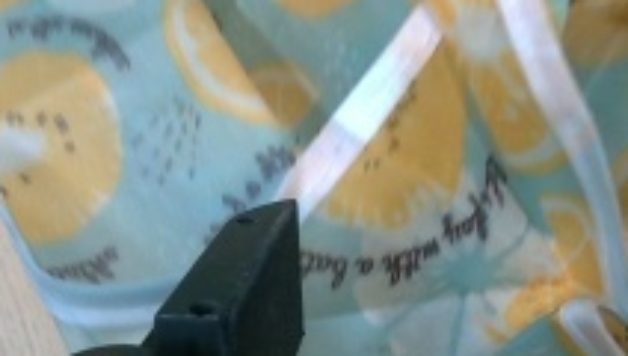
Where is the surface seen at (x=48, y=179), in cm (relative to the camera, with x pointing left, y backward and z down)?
(5.1, -13.6, 0.0)

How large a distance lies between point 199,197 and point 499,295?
58 millimetres

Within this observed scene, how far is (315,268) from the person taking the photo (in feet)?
0.372

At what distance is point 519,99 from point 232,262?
0.051 m

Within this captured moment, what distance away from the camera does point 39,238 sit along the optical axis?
13.1 cm

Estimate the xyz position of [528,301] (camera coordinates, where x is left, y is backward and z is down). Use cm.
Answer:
(-3.6, -10.3, 2.0)

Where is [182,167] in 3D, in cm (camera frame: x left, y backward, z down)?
(2.4, -12.8, -0.2)

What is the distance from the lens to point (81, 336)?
0.407 feet

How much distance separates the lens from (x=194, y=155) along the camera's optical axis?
127 mm

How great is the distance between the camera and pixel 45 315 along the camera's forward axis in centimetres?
14.8

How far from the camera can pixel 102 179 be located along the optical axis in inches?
5.24

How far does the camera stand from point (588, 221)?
0.325 ft

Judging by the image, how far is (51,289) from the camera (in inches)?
4.99

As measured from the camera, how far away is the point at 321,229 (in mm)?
112

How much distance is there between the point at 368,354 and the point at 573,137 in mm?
49

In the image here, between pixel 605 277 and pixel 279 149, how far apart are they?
62 mm
